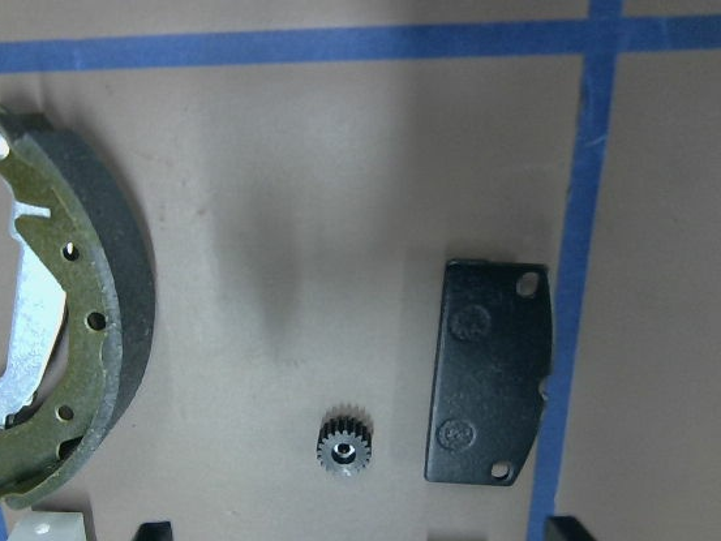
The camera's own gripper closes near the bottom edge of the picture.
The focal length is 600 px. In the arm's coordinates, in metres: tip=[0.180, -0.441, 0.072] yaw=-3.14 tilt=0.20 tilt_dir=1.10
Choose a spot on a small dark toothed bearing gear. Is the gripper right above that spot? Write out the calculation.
Small dark toothed bearing gear: at (343, 450)
Where the gripper would land: (359, 399)
Error right in the picture ≈ -0.006 m
Error up in the picture ≈ -0.020 m
Picture right, in the arm's axes = (cos(yaw), sin(yaw)) = (cos(-3.14), sin(-3.14)) = (-1.000, -0.002)
Picture up, in the arm's axes = (-sin(yaw), cos(yaw)) = (0.002, -1.000)
Move = error right * picture right + error up * picture up = -0.006 * (-1.000, -0.002) + (-0.020) * (0.002, -1.000) = (0.006, 0.020) m
Goal = tip + move = (0.180, -0.441) + (0.006, 0.020) = (0.186, -0.421) m
Distance to move = sqrt(0.006^2 + 0.020^2) = 0.021 m
Lined up (within 0.02 m)? 0.021 >= 0.02, so no
